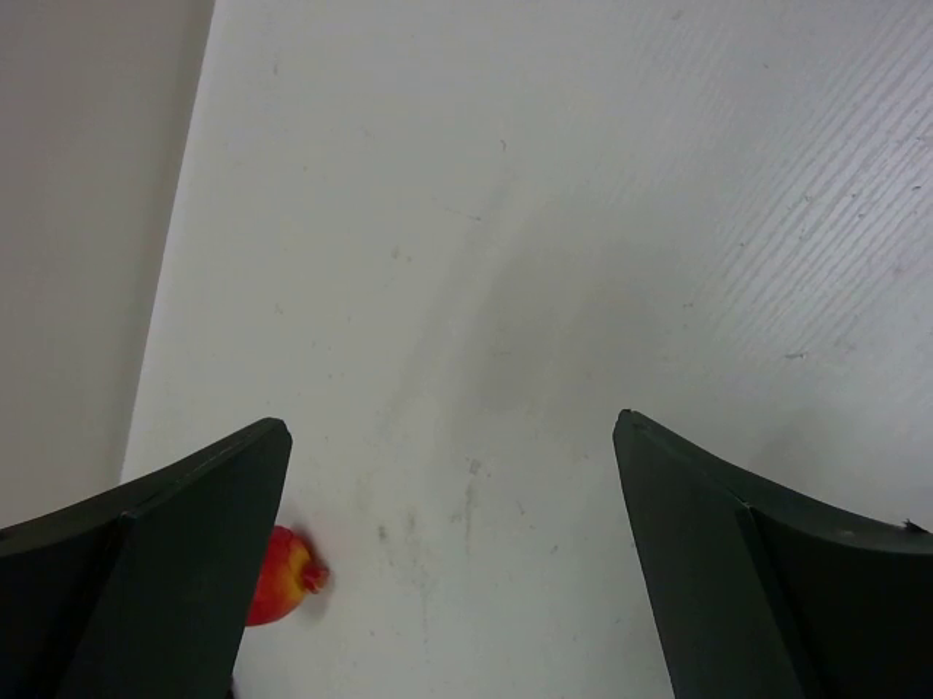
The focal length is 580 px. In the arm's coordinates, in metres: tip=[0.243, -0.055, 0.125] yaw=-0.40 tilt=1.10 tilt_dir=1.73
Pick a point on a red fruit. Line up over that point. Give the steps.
Red fruit: pixel (293, 574)
Where the gripper would land: (656, 398)
Gap right in the picture ≈ -0.250 m
Gap up in the picture ≈ -0.132 m
Picture right, in the arm's axes = (cos(yaw), sin(yaw)) = (cos(-0.40), sin(-0.40)) = (0.921, -0.389)
Picture up, in the arm's axes = (-sin(yaw), cos(yaw)) = (0.389, 0.921)
Move = gap right × picture right + gap up × picture up = -0.250 × (0.921, -0.389) + (-0.132) × (0.389, 0.921) = (-0.282, -0.024) m
Goal = tip + move = (0.243, -0.055) + (-0.282, -0.024) = (-0.039, -0.079) m
Length of the move = √((-0.282)² + (-0.024)²) = 0.283 m
Lined up to begin with (within 0.02 m)? 0.283 ≥ 0.02, so no
